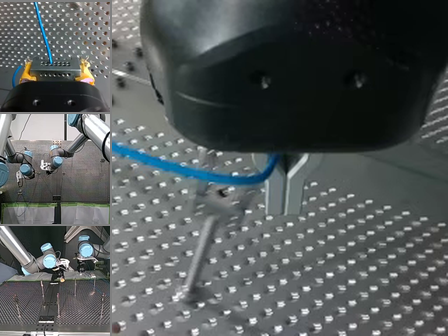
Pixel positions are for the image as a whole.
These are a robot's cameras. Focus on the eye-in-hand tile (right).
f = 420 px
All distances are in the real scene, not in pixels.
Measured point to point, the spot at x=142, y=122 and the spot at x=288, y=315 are 23.2 cm apart.
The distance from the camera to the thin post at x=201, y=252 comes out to 27.0 cm.
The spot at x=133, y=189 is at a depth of 35.9 cm.
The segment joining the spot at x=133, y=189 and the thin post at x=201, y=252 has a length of 12.2 cm.
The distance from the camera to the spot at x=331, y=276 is 36.8 cm.
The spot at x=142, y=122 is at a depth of 41.5 cm.
